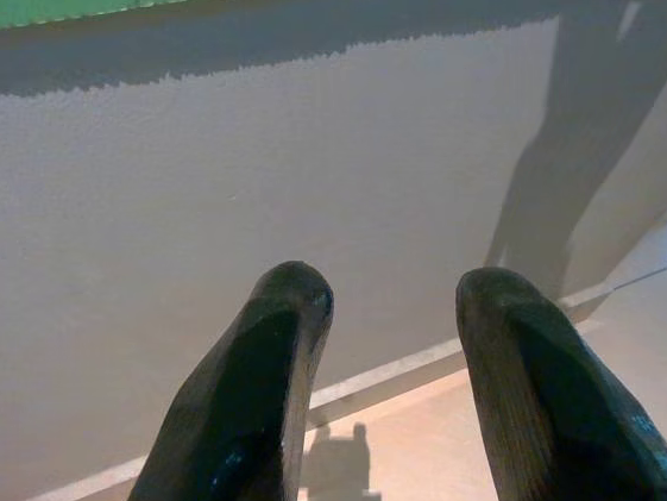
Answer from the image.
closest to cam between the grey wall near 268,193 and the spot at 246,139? The spot at 246,139
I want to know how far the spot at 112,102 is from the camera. Roughly 21.5 centimetres
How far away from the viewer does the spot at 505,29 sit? Roughly 26.6 centimetres
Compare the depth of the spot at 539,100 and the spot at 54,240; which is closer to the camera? The spot at 54,240
